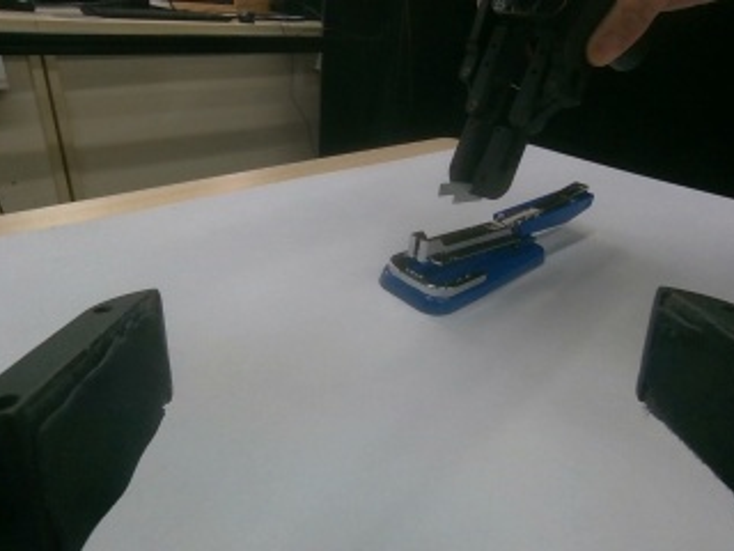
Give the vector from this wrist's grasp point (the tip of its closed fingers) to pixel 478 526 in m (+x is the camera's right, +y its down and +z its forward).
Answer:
(0.035, 0.086, 0.072)

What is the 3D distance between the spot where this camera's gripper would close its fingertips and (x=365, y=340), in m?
0.168

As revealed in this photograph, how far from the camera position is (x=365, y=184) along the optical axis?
1.668ft

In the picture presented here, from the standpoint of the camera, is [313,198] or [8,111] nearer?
[313,198]

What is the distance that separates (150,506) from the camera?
0.181 meters

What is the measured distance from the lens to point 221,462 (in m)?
0.201

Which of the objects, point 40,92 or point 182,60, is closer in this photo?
point 40,92

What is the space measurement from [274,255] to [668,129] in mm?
813

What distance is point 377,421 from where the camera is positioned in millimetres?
228

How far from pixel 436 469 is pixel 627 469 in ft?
0.274

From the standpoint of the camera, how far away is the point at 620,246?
16.69 inches

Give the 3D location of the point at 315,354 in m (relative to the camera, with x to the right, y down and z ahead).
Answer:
(-0.028, 0.042, 0.265)

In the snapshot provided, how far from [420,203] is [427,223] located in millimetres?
49

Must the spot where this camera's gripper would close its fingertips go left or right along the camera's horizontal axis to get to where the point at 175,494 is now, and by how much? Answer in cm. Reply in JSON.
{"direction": "left", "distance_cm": 7.9}

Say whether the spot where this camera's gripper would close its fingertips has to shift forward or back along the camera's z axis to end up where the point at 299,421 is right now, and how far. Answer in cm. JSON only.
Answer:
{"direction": "forward", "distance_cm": 11.0}

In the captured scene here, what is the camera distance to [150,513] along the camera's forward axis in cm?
17.9

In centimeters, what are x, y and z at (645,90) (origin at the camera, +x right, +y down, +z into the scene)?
(48.7, -32.3, 88.1)

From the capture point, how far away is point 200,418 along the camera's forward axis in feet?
0.720

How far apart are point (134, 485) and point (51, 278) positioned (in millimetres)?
179

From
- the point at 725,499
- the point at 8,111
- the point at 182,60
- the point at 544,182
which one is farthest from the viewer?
the point at 182,60

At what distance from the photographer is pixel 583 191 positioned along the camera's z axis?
41.9 cm

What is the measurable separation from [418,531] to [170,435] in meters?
0.110

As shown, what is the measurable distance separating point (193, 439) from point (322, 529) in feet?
0.224

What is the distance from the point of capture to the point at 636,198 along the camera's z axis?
21.28 inches

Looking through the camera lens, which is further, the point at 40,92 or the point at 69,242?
the point at 40,92

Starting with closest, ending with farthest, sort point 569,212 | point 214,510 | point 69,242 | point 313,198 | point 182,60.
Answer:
point 214,510, point 69,242, point 569,212, point 313,198, point 182,60

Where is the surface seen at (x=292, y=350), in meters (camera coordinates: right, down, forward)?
(-0.040, 0.040, 0.267)
